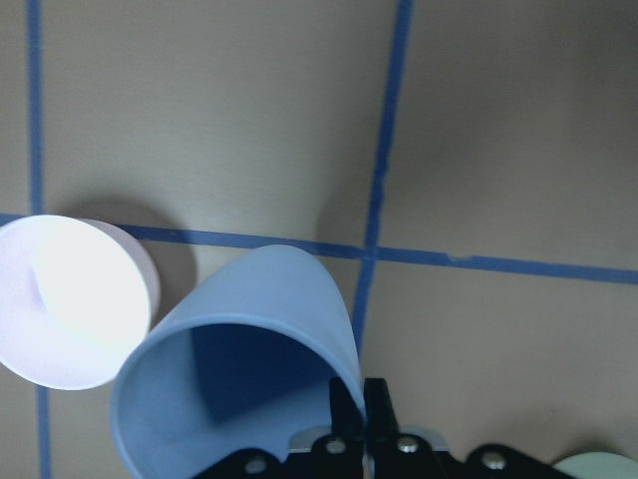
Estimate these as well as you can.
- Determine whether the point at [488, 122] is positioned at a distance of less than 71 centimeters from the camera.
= Yes.
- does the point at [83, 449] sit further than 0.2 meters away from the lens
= Yes.
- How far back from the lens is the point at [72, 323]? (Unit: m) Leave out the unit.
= 0.343
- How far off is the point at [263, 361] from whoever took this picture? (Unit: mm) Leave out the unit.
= 220
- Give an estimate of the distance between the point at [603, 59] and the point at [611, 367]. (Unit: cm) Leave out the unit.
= 21.1
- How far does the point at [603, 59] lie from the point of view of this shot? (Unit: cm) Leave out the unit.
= 28.6
